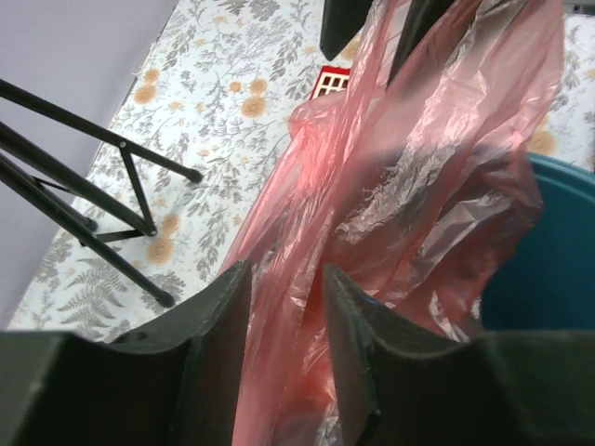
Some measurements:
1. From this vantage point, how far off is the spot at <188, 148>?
56.7 cm
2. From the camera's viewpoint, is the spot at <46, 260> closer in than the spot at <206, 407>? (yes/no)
no
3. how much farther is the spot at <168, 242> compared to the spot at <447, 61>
34.7 cm
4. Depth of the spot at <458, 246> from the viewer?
18.8 cm
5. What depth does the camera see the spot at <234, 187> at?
52.8 cm
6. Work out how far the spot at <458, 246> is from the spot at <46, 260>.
57.5 cm
